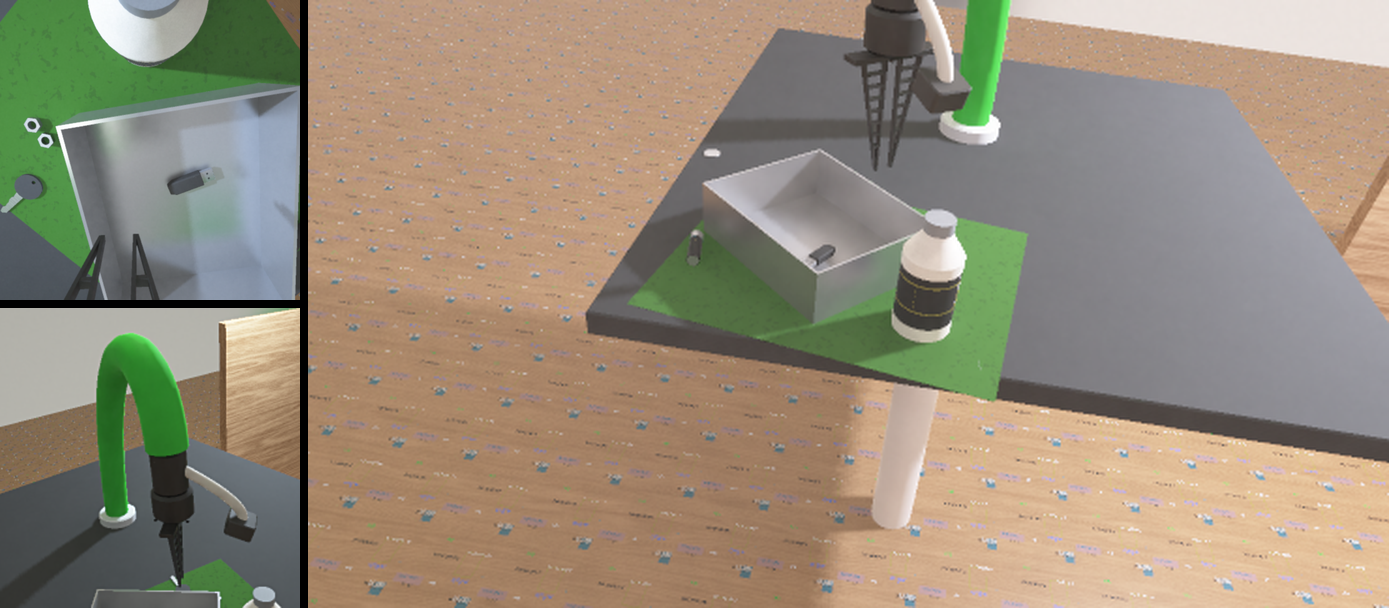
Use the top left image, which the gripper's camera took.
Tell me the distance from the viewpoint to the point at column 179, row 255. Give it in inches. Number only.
10.6
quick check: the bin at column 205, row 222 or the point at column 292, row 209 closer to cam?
point at column 292, row 209
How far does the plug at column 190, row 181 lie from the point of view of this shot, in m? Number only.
0.230
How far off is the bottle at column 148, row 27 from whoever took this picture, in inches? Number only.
4.1
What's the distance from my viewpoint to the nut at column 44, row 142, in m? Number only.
0.225
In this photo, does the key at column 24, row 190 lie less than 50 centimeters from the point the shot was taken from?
yep
